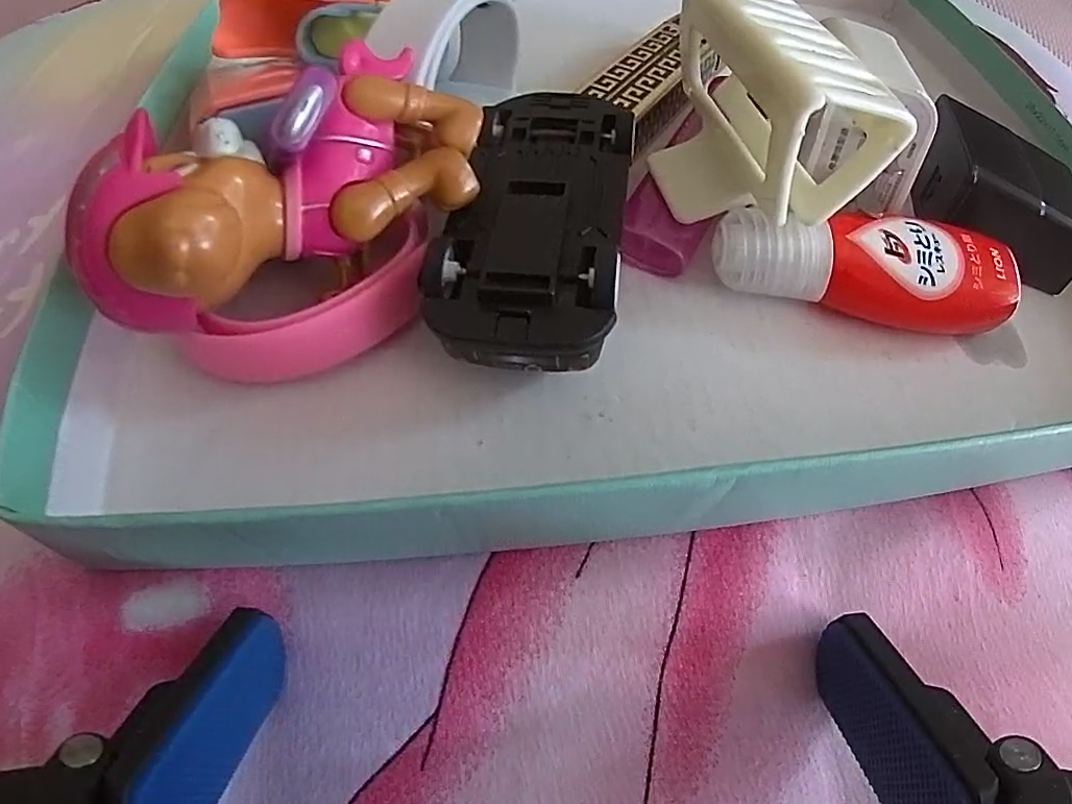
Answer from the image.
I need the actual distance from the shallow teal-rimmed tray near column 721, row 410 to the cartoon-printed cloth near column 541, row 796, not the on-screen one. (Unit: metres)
Approx. 0.079 metres

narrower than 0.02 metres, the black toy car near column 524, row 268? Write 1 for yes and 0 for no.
0

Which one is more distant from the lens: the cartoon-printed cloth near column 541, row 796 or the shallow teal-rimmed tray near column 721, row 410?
The shallow teal-rimmed tray

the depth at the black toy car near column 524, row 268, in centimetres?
Approx. 10.6 centimetres

